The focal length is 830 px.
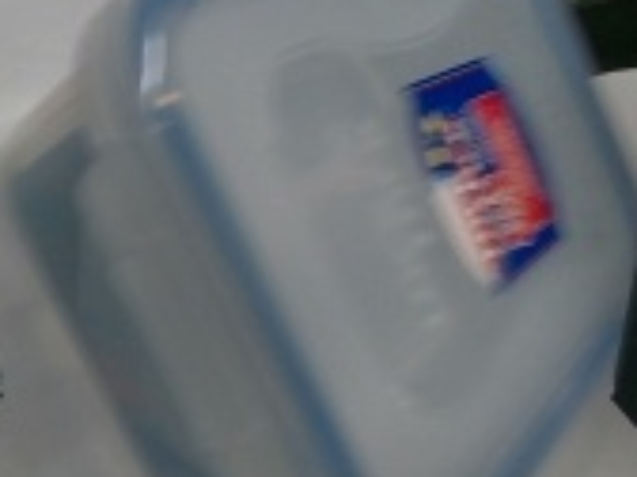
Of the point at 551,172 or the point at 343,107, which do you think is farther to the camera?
the point at 551,172

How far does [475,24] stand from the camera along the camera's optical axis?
0.507ft

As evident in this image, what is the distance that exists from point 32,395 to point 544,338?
0.09m

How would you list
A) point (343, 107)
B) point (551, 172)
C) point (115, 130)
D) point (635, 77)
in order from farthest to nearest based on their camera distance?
point (635, 77), point (551, 172), point (343, 107), point (115, 130)

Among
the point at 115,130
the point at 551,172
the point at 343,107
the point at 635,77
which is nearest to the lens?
the point at 115,130

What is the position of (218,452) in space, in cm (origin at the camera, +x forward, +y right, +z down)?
(10.6, -1.3, 2.8)

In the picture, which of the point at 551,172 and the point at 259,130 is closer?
the point at 259,130

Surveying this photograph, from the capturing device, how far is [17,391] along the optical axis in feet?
0.41

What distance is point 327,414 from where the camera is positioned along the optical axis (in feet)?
0.34

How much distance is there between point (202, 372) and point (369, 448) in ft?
0.08

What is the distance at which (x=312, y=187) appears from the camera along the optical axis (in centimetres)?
11.2

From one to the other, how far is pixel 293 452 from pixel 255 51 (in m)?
0.05

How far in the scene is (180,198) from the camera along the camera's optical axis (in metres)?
0.10

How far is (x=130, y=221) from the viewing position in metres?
0.10

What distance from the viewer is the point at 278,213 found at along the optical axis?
107 millimetres

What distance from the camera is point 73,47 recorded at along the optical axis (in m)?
0.15

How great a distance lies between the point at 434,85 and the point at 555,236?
3.8 cm

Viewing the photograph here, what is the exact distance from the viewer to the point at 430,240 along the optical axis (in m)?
0.13

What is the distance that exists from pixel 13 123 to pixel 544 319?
9.6 centimetres

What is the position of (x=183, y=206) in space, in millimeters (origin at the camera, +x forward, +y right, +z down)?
(98, -16, -4)

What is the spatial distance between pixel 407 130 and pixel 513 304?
0.111ft

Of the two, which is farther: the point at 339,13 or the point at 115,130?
the point at 339,13

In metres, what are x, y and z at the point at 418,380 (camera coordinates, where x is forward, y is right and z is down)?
(0.116, 0.014, 0.020)
